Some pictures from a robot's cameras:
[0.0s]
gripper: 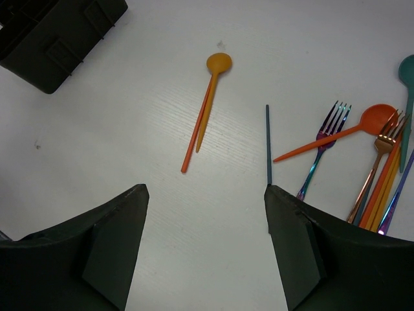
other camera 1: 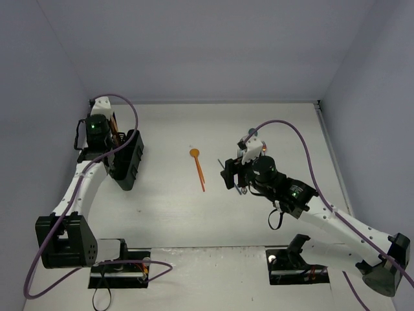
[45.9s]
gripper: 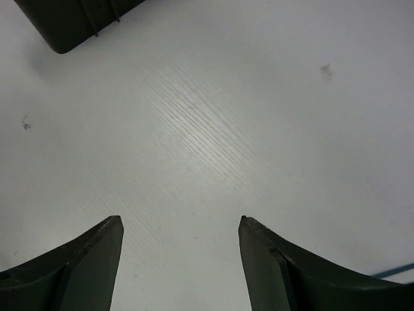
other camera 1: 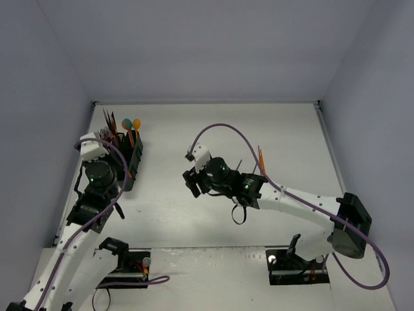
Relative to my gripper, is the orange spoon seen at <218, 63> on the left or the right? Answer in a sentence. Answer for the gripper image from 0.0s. Aligning the TCP with the orange spoon seen at <218, 63> requires a shift to the right.
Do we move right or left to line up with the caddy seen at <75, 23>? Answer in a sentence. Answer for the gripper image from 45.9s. Relative to the gripper, the caddy seen at <75, 23> is on the left.
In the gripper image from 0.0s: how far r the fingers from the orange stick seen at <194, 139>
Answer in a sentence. The orange stick seen at <194, 139> lies roughly 24.1 cm from the fingertips.
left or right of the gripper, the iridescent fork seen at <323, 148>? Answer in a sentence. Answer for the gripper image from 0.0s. The side of the gripper that the iridescent fork seen at <323, 148> is on is the right.
